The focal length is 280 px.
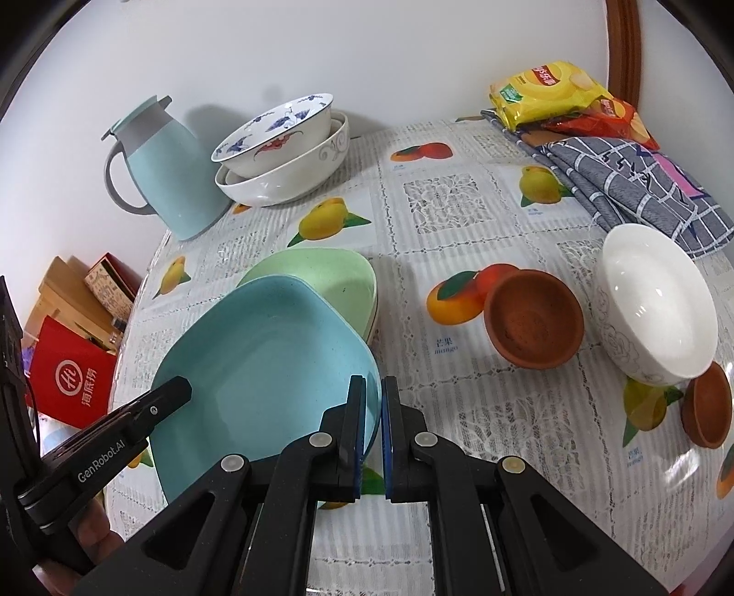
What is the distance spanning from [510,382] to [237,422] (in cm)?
17.6

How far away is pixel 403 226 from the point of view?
0.26m

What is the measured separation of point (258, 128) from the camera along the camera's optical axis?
0.35m

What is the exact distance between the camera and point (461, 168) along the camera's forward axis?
292 millimetres

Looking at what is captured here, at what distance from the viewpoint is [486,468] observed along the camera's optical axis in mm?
69

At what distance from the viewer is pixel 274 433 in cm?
14.1

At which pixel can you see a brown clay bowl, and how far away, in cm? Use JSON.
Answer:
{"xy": [534, 321], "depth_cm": 17.8}

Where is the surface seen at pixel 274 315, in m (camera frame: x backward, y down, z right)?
(-0.169, 0.002, -0.061)

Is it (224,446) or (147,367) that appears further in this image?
(147,367)

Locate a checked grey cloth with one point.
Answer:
(629, 183)

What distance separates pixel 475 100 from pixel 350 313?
0.45 meters

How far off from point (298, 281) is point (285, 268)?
9.2 centimetres

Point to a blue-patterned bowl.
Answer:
[280, 133]

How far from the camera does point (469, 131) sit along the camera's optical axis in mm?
346

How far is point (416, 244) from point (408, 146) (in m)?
0.20

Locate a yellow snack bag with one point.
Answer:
(545, 92)

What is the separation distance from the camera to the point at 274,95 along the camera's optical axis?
0.33 m

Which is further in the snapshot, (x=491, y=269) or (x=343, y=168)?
(x=343, y=168)

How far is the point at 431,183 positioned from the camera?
28.7 cm

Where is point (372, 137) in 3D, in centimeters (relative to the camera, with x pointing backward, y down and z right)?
(-39.4, -28.2, -0.1)

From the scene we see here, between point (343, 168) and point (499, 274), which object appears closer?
point (499, 274)

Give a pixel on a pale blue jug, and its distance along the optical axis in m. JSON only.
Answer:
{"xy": [160, 169], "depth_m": 0.274}

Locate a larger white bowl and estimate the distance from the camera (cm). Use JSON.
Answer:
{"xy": [293, 179], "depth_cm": 28.3}
